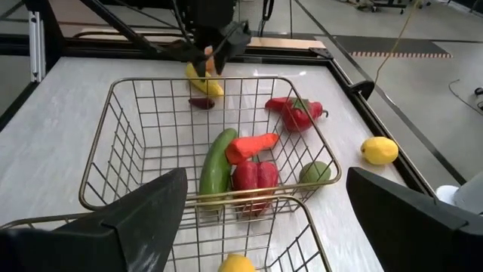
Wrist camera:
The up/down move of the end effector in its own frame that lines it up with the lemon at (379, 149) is 12 cm down.
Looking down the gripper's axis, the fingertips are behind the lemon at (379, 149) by 31 cm.
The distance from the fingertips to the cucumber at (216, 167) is 26 cm.
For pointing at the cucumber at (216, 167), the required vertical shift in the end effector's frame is down.
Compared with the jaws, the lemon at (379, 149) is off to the right.
